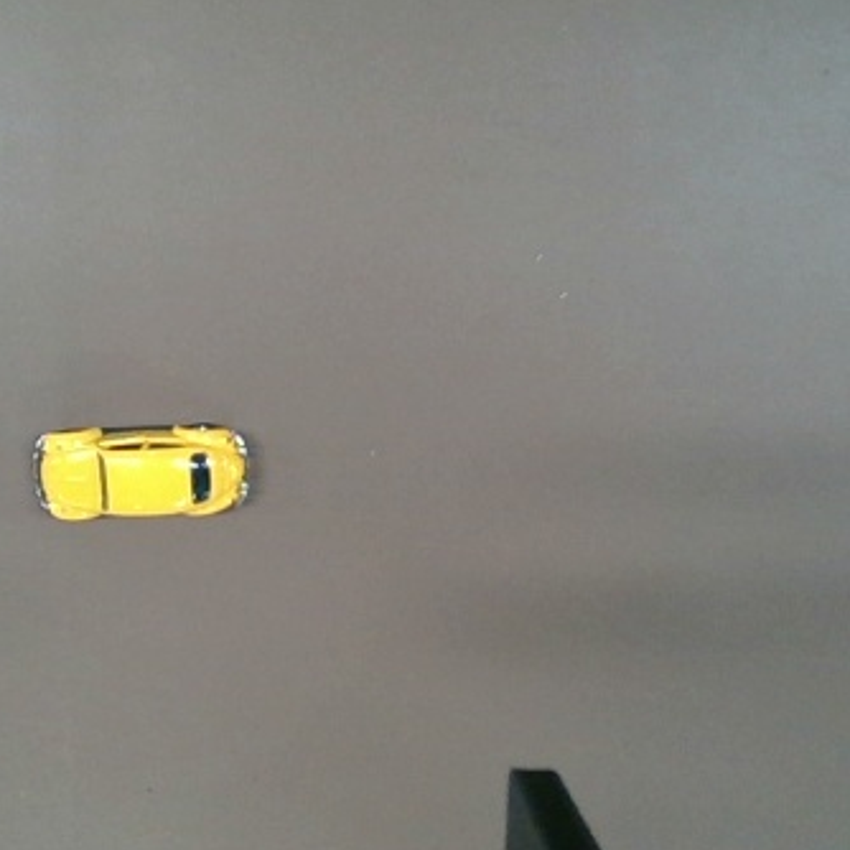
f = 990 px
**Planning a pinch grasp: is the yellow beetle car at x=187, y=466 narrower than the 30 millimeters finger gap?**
no

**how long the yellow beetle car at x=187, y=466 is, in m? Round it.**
approx. 0.11 meters

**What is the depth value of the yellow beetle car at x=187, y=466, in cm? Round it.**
approx. 50 centimeters

